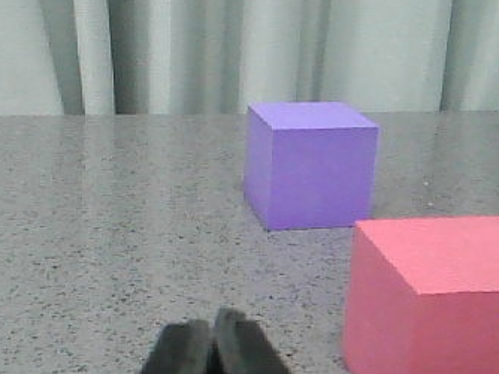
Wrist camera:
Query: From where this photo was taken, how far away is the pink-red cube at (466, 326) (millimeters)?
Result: It's roughly 229 millimeters from the lens.
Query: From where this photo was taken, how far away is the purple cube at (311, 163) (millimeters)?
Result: It's roughly 402 millimeters from the lens.
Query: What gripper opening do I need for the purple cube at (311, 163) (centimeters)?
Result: Approximately 7.8 centimeters.
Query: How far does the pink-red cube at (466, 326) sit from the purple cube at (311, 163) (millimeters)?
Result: It's about 184 millimeters.
